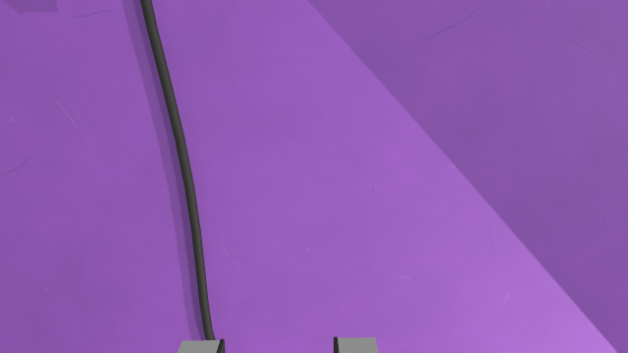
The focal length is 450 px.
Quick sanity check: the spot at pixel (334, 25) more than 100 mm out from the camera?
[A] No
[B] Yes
B
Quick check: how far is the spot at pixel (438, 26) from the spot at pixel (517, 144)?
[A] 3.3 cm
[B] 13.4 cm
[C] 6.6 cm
C
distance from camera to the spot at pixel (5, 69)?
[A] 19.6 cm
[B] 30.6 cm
A
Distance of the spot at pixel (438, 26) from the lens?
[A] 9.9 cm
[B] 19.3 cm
B
